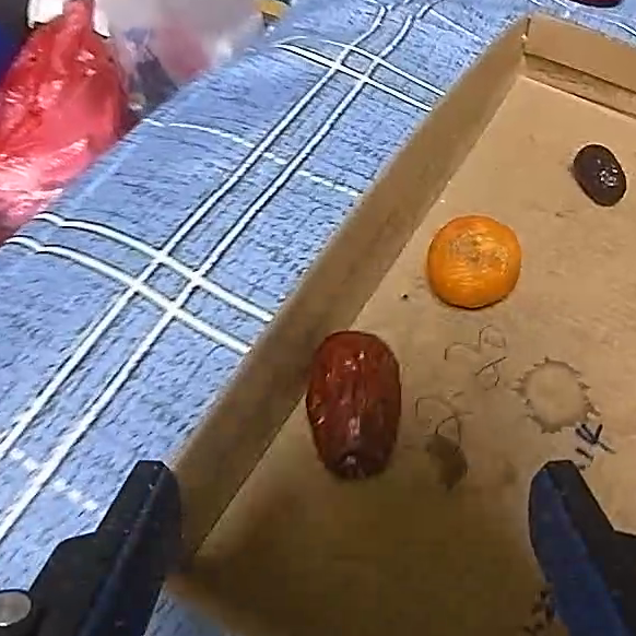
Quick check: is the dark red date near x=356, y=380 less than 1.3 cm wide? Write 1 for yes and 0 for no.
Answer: 0
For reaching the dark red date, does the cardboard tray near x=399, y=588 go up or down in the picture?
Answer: up
